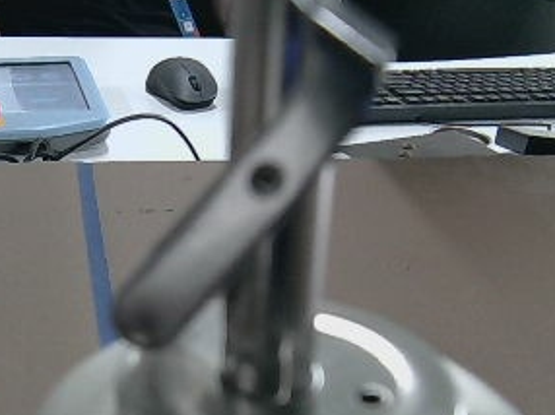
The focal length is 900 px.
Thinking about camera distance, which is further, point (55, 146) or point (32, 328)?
point (55, 146)

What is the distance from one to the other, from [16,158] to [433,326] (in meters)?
0.524

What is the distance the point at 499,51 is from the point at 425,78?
34.2 centimetres

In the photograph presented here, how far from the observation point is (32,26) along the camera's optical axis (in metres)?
1.569

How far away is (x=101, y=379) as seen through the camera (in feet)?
0.560

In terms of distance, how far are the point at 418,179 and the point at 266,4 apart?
503 mm

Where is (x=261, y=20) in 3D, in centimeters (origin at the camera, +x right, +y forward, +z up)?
(-0.3, 14.5, 2.9)

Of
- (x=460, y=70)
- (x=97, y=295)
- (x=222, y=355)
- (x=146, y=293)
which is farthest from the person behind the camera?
(x=460, y=70)

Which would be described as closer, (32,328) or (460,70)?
(32,328)

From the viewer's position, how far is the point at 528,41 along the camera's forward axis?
826 millimetres

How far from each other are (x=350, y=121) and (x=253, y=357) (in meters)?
0.042

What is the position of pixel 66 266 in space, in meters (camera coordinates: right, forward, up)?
(-0.113, 0.476, -0.031)

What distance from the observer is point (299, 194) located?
144 millimetres

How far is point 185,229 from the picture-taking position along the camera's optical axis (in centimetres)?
14.1

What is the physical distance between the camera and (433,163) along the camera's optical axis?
66.7 cm

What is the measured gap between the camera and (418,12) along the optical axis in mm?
756

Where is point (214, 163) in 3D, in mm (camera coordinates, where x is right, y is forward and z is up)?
(-44, 624, 30)

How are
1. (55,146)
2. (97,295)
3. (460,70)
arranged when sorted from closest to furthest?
(97,295) → (55,146) → (460,70)

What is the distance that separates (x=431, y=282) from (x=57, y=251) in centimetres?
20.8

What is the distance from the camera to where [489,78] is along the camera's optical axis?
1182mm

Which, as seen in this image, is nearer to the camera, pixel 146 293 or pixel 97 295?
pixel 146 293

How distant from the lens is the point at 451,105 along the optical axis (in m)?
1.066

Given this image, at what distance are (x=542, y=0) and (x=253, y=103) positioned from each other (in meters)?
0.715
